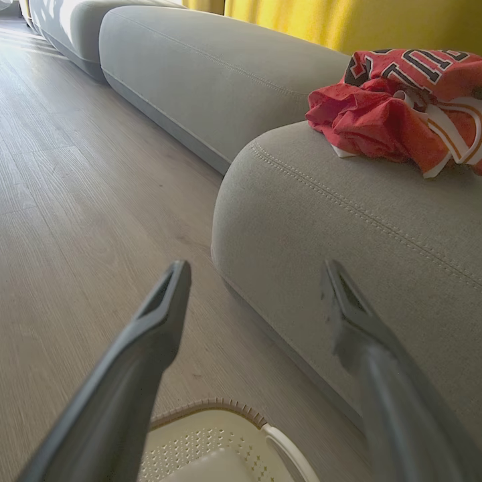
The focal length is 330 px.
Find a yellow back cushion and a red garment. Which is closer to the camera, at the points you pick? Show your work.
Yellow back cushion: at (351, 25), depth ≈ 110.8 cm
Red garment: at (440, 128), depth ≈ 35.7 cm
Depths: 35.7 < 110.8
Answer: red garment
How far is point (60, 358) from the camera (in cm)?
51.4
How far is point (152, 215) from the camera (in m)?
0.833
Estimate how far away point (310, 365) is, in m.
0.449
